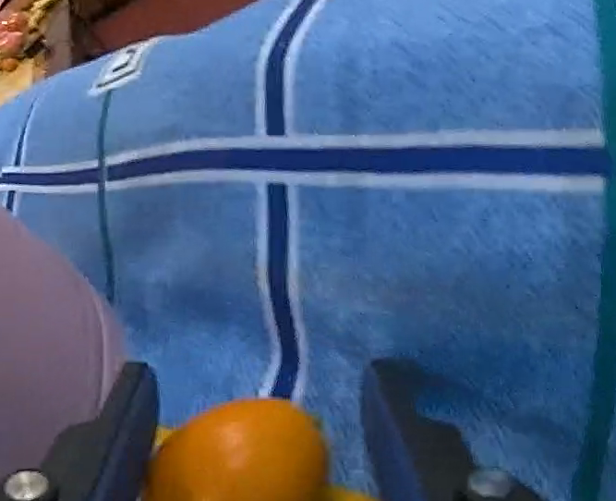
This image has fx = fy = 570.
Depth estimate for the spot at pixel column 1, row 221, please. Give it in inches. 5.4 in
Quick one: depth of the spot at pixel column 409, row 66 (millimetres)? 113 mm
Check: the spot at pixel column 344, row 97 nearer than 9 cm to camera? no
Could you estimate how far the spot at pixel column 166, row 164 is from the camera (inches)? 6.1 in
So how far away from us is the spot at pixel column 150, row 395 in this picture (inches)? 4.3 in
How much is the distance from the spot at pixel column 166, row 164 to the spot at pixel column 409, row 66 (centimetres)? 7.6 cm
